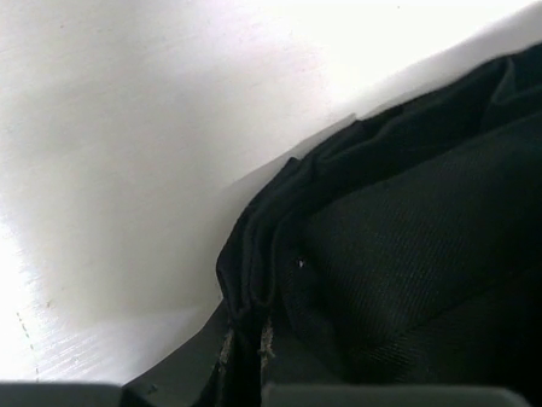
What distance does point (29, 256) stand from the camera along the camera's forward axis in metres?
0.114

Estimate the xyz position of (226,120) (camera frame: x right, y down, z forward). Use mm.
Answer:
(-11, -21, 121)

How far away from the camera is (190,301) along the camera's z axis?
14.1 centimetres

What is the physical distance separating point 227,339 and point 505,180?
0.323ft

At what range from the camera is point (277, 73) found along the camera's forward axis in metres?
0.121

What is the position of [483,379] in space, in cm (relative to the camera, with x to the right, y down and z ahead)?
(6.5, 5.4, 14.1)

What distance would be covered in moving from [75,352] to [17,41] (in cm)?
8.2

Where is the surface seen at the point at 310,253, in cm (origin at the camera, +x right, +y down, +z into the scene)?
(1.2, 1.4, 13.7)

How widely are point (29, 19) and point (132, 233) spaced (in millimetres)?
53

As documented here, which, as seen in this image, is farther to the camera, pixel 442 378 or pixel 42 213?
pixel 442 378

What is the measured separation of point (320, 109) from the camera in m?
0.131

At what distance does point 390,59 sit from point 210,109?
0.173 feet

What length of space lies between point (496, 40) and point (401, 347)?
97 mm

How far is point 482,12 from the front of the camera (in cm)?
14.0

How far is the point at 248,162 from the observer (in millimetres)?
129

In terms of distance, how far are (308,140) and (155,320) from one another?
6.9 cm

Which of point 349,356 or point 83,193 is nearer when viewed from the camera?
point 83,193

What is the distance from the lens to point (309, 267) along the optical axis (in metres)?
0.139

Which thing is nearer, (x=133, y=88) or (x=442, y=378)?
(x=133, y=88)

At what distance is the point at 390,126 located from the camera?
135 millimetres

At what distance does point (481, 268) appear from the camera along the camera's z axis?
0.459 ft
